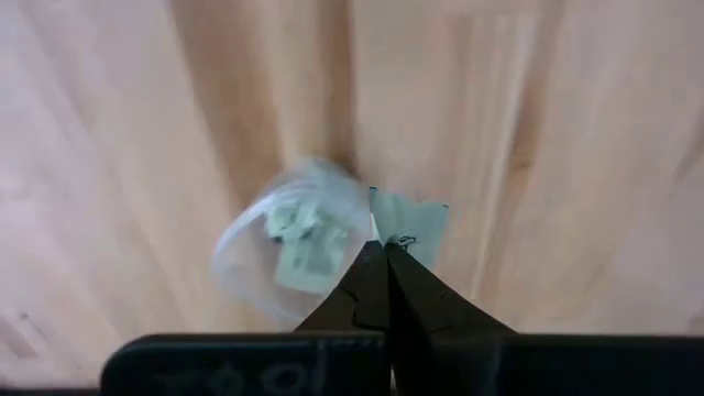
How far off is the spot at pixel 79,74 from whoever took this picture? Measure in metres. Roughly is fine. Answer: 0.19 metres
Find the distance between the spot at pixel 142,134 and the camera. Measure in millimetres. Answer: 209 millimetres
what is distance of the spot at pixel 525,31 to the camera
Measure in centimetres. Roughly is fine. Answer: 18 centimetres
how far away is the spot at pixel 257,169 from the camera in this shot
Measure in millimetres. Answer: 221 millimetres
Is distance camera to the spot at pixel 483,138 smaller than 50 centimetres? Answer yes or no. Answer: yes
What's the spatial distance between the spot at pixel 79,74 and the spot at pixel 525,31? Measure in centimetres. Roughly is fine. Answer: 23 centimetres
